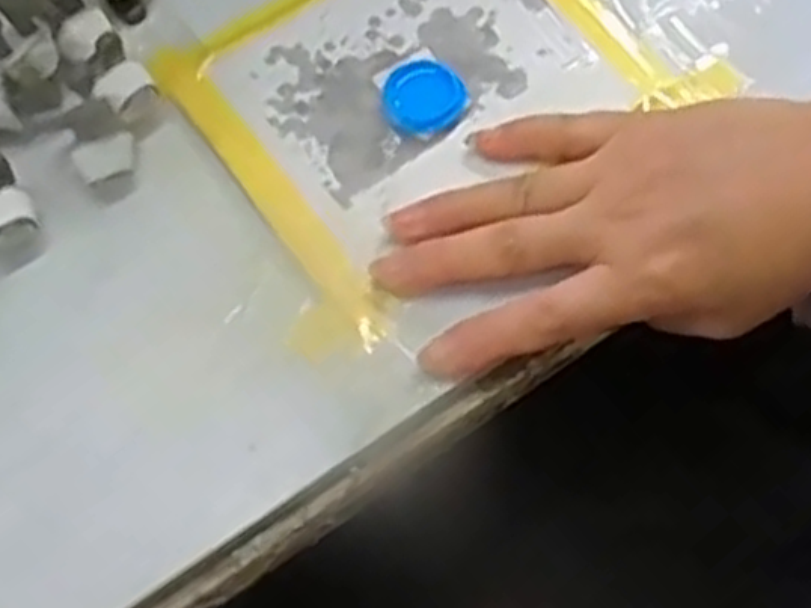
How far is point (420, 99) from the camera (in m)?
0.37
